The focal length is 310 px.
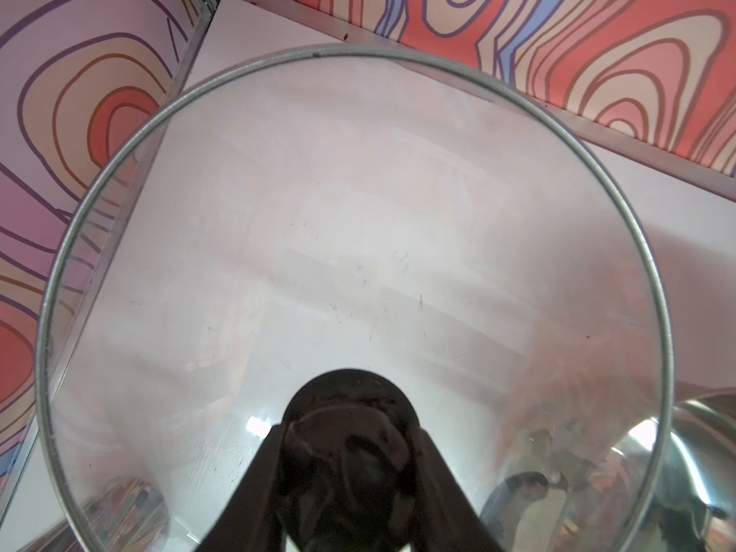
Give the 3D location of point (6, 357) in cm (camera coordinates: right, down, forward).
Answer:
(-35.3, 7.4, 28.3)

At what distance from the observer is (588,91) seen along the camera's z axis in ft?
1.041

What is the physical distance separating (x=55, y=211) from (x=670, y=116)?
60.0 centimetres

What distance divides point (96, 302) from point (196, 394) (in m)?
0.138

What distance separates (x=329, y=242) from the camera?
311 millimetres

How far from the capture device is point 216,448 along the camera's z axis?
0.983ft

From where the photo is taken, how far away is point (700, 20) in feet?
0.776

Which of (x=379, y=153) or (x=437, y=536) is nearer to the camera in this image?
(x=437, y=536)

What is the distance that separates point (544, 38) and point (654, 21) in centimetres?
7.4

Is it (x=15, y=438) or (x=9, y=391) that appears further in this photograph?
(x=15, y=438)

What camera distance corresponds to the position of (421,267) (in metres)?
0.314

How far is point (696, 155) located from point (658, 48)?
14.7 centimetres

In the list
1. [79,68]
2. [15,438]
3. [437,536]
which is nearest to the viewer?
[437,536]

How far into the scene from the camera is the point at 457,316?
314 millimetres

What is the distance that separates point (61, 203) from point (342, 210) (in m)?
0.273

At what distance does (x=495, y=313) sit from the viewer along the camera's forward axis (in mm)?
316

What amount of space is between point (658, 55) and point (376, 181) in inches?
9.85

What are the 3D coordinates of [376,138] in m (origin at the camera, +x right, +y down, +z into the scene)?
(0.008, -0.134, 0.320)

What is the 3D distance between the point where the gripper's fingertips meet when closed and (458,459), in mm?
260

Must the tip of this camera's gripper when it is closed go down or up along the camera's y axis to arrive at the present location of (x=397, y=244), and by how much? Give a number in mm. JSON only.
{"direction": "up", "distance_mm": 79}

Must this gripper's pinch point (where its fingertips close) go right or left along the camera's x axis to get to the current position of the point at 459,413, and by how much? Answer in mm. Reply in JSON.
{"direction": "right", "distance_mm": 94}

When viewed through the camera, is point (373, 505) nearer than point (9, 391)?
Yes

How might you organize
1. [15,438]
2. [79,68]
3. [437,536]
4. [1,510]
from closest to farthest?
1. [437,536]
2. [79,68]
3. [1,510]
4. [15,438]

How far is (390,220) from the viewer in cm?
31.5

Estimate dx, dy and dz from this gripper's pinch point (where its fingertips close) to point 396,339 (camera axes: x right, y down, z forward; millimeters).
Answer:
(33, 9, 214)

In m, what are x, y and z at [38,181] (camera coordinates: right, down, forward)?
(-0.292, -0.079, 0.256)

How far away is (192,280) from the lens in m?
0.305
